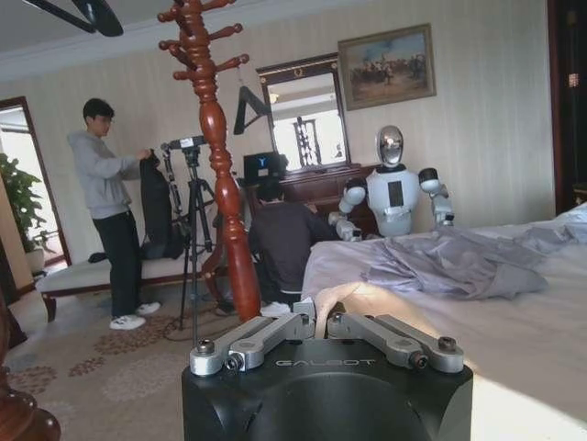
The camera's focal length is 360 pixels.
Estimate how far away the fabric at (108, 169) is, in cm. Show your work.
Physical span ≈ 56.7 cm
Opposite edges: (99, 138), (121, 212)
Span in pixels = √((121 - 99)² + (212 - 138)²) = 77 px
Depth = focal length × physical span / span in pixels = 360 × 56.7 / 77 = 265.1 cm
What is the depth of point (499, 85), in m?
3.184
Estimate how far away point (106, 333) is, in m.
2.672
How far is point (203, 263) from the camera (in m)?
2.942
